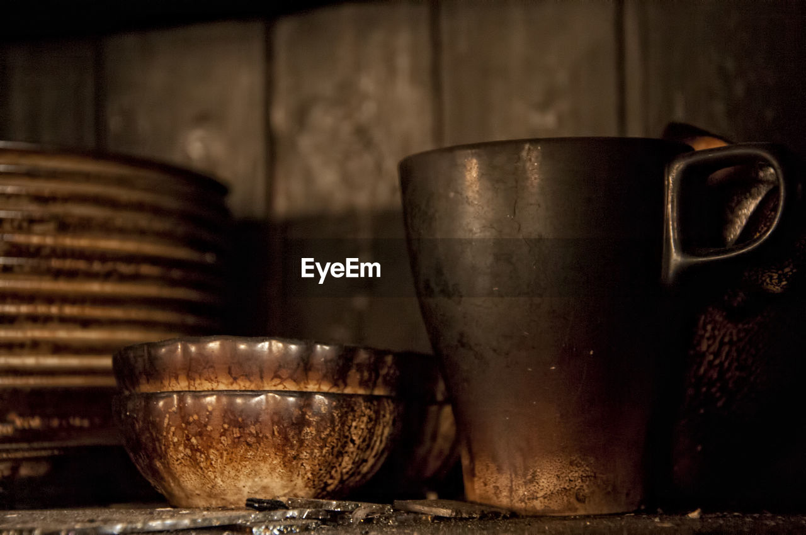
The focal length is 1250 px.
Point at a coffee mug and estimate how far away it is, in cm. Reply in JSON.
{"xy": [561, 302], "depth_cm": 36.0}
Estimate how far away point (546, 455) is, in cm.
36.3
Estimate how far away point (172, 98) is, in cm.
53.7
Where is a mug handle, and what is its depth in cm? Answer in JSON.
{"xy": [704, 169], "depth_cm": 36.4}
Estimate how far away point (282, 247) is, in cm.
51.7
